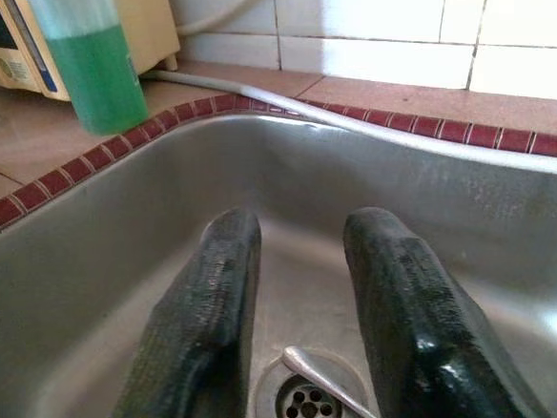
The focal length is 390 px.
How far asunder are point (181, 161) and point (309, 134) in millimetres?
124

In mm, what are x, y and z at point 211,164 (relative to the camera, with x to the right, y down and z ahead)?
(-66, -44, 371)

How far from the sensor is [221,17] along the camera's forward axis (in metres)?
0.404

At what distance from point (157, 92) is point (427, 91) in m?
0.264

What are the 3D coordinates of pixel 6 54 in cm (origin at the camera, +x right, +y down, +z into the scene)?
(-25.9, -14.6, 35.1)

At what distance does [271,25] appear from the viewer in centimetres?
38.8

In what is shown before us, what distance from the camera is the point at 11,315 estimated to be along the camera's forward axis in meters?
0.263

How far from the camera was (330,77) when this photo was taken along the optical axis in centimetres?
37.9

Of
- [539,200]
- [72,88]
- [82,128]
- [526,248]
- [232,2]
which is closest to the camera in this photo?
[539,200]

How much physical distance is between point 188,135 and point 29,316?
0.193 metres

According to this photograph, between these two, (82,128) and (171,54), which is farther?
(171,54)

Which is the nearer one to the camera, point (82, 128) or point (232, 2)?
point (82, 128)

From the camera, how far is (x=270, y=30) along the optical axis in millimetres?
391

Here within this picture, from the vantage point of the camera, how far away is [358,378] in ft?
0.975

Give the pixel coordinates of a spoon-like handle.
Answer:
(332,386)

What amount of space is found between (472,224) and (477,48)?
0.142 metres

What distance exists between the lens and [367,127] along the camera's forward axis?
0.293 meters

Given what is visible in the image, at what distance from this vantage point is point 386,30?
0.331 metres
